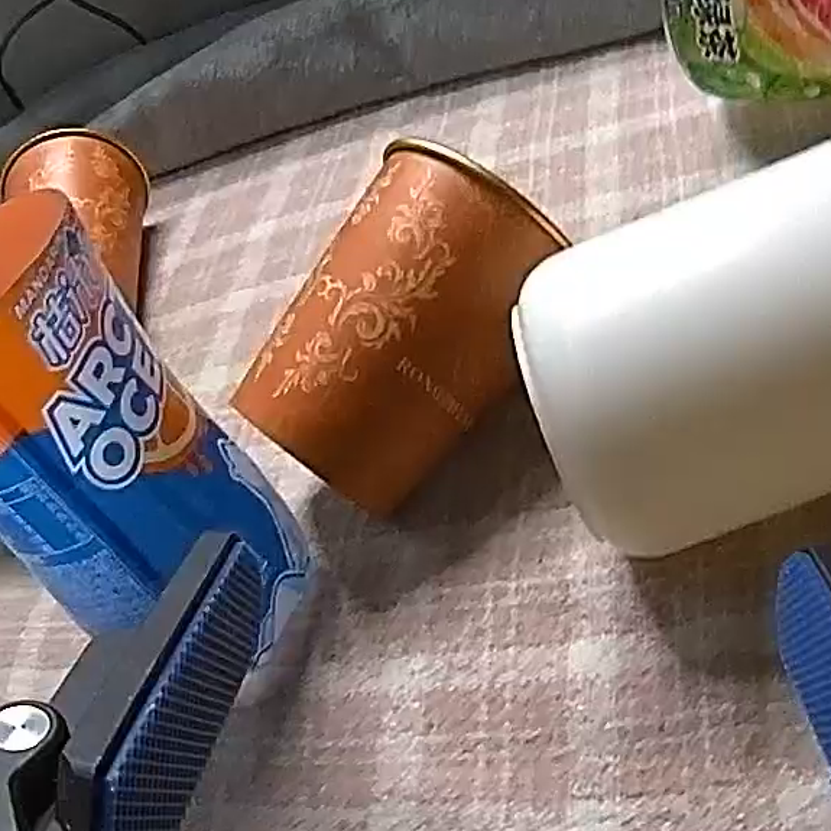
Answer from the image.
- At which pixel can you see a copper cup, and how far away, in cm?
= (389,336), 21.2 centimeters
